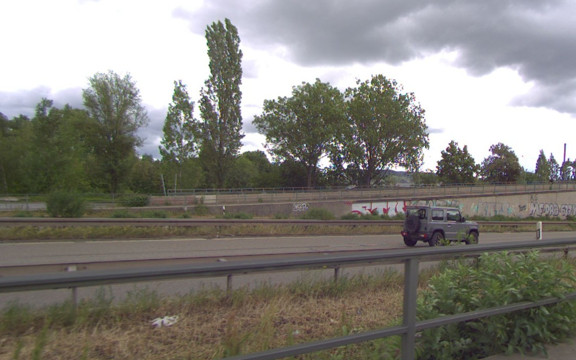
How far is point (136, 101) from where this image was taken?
144 feet

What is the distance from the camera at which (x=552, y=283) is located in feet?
12.0

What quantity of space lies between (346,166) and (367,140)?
12076 millimetres

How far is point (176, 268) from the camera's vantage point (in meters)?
5.82

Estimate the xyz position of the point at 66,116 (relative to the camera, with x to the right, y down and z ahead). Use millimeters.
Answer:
(-20968, -5753, 41535)

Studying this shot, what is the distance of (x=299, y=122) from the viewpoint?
52.8 m

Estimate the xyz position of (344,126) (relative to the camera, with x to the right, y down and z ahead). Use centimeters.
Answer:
(668, -597, 4763)

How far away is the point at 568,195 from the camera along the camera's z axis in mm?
62772

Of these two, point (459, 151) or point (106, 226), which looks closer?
point (106, 226)

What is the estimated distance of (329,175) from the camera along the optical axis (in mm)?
62108

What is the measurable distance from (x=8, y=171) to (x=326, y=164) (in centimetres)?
3856

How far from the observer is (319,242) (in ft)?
51.7

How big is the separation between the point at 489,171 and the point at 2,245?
7388 cm

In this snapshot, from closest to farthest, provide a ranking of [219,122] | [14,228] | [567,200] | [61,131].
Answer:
[14,228], [61,131], [219,122], [567,200]

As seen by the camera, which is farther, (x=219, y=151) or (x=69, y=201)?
(x=219, y=151)

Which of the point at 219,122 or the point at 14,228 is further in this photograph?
the point at 219,122

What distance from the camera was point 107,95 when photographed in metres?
41.7

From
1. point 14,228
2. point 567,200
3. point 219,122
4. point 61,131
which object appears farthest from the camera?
point 567,200

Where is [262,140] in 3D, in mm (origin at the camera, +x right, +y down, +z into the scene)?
(-2880, -4398, 48428)

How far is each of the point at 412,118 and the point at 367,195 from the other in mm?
15677

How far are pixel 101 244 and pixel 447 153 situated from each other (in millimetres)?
58560

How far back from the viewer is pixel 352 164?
67206 mm

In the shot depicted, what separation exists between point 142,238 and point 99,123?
1120 inches
